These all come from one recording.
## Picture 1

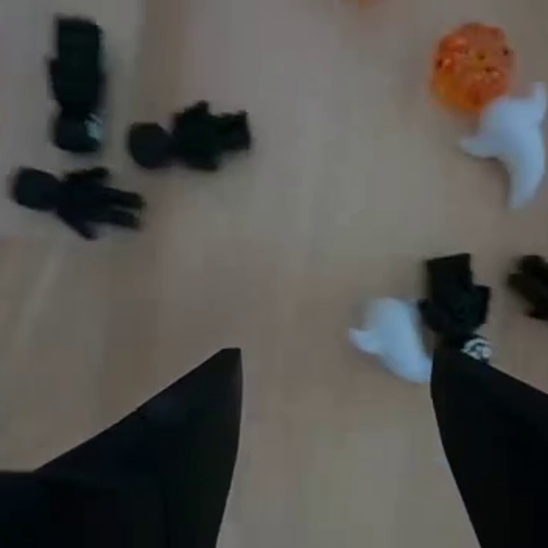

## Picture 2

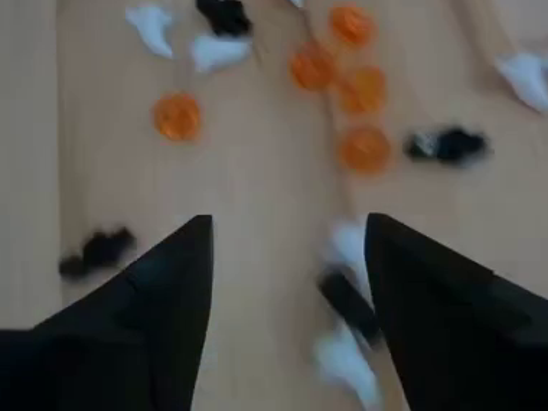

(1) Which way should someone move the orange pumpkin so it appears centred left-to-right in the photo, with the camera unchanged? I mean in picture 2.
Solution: right
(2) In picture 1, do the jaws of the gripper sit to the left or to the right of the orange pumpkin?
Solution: left
